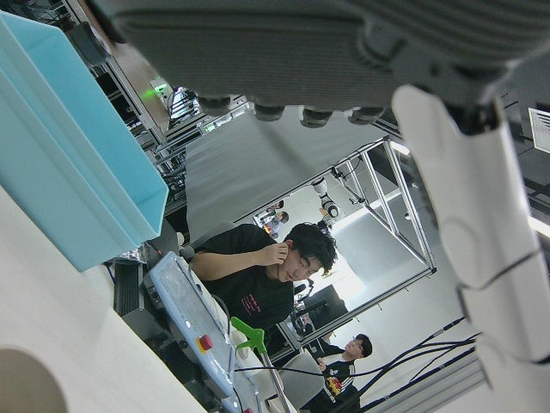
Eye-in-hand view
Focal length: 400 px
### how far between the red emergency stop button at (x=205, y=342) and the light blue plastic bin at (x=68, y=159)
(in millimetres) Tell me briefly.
About 443 mm.

